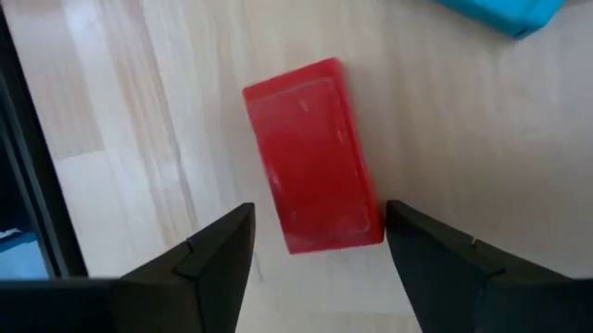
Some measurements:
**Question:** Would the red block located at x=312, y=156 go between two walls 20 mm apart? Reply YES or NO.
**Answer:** NO

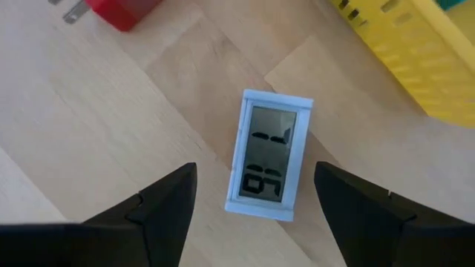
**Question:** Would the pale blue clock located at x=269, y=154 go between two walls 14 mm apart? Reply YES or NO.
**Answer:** NO

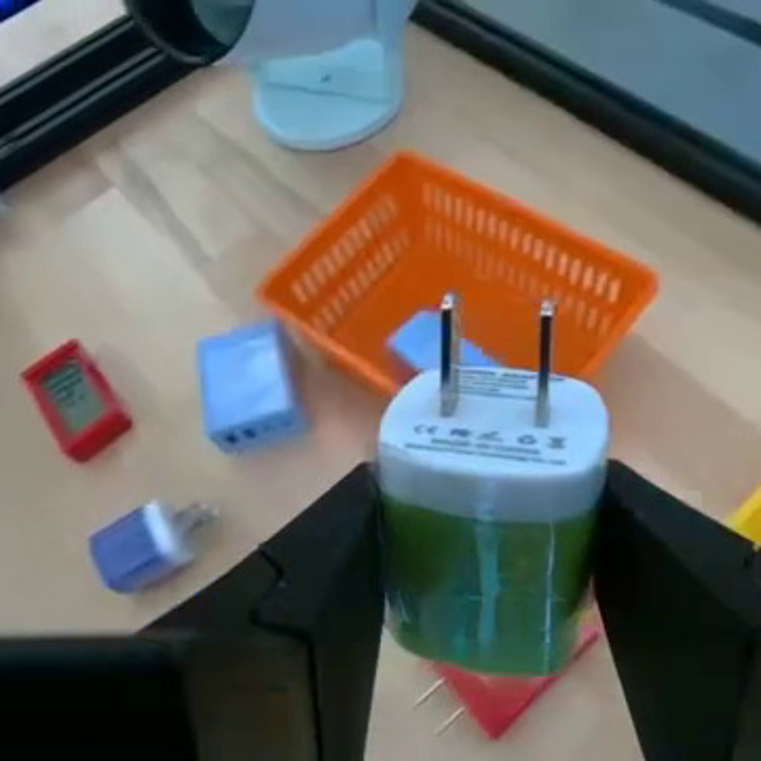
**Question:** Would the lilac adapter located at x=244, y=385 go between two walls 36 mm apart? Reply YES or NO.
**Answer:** NO

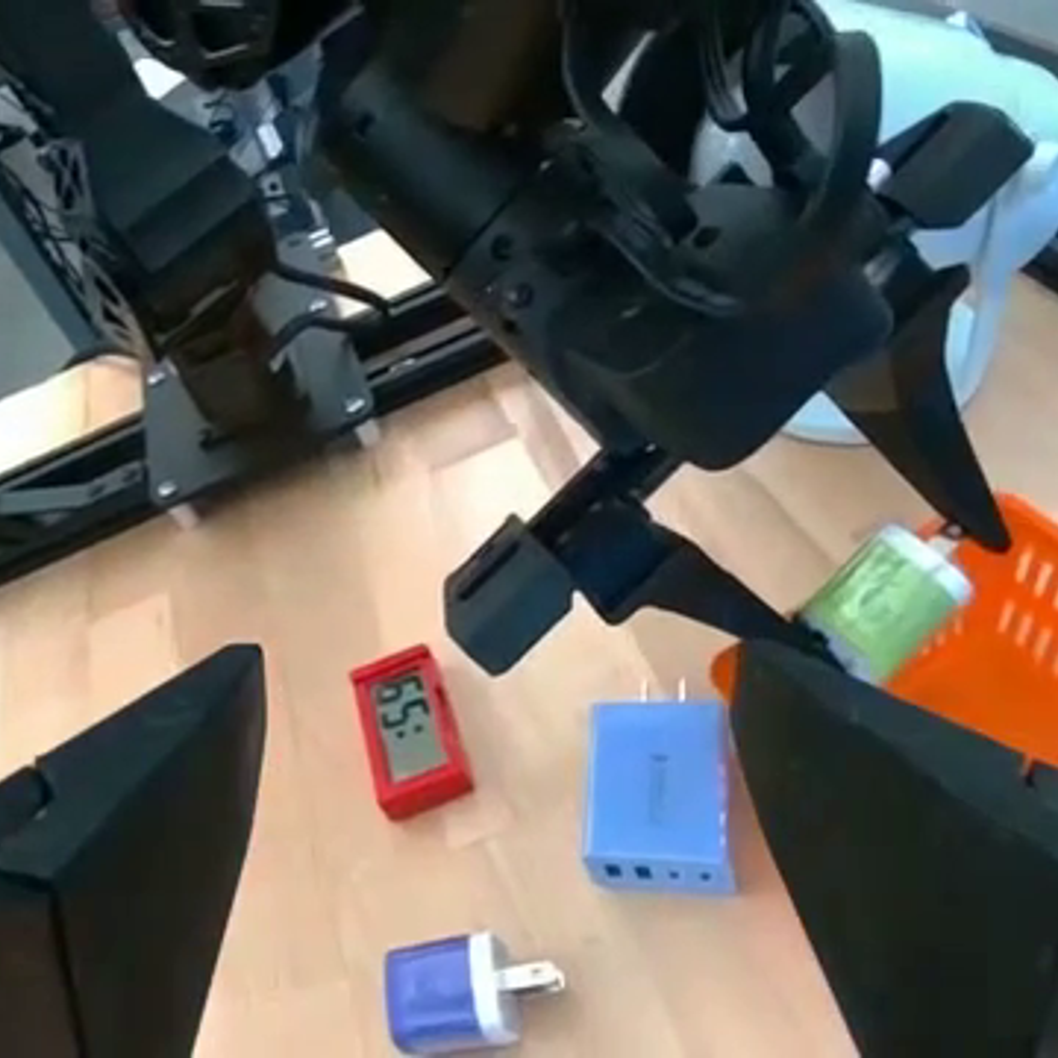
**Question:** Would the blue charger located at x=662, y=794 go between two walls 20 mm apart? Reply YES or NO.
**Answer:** NO

